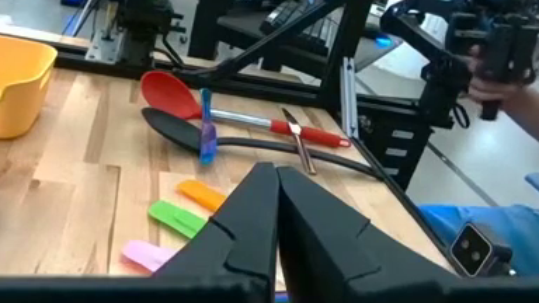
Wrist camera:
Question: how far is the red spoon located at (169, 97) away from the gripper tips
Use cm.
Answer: 44.3 centimetres

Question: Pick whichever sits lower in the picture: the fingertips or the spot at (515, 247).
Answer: the spot at (515, 247)

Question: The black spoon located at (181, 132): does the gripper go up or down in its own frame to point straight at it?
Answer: down

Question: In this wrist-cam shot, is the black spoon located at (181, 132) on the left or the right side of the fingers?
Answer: left

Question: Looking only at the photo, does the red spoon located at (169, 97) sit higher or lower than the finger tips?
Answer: higher

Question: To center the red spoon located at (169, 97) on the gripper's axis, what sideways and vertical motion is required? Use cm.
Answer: left: 8.9 centimetres; down: 12.2 centimetres

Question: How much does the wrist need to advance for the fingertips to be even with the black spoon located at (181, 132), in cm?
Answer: 35.3 centimetres

